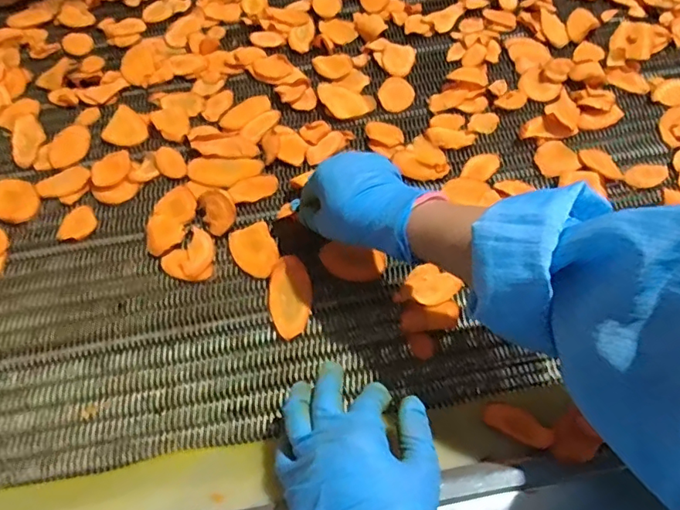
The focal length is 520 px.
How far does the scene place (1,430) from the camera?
1.431 ft

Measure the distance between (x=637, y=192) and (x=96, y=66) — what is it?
0.660 meters

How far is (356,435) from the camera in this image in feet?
1.027

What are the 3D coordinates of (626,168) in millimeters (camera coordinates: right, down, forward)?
(304, -91, 545)

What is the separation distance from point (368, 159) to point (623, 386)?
265mm

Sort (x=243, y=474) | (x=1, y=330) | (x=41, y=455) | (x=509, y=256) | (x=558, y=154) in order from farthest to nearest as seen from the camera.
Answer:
(x=558, y=154), (x=1, y=330), (x=41, y=455), (x=243, y=474), (x=509, y=256)

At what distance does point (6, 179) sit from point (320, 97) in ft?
1.171

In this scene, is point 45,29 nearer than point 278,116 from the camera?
No

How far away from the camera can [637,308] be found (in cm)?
26.9

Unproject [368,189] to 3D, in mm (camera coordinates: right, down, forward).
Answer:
(23, -52, 417)

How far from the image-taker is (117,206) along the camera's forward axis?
552 millimetres

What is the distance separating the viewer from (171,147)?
59.3 centimetres

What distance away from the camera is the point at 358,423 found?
1.051 feet

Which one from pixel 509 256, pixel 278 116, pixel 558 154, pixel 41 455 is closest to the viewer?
pixel 509 256

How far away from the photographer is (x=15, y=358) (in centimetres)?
46.7

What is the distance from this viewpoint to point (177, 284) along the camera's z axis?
500 millimetres

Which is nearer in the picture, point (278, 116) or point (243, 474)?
point (243, 474)

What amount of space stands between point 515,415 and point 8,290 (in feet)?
1.536

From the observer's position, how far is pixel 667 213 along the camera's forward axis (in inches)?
9.90

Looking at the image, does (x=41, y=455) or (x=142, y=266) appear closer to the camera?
(x=41, y=455)

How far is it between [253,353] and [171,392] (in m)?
0.075

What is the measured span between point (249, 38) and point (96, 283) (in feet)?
1.305

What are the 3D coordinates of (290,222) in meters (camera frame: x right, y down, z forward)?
(-0.049, -0.033, 0.520)
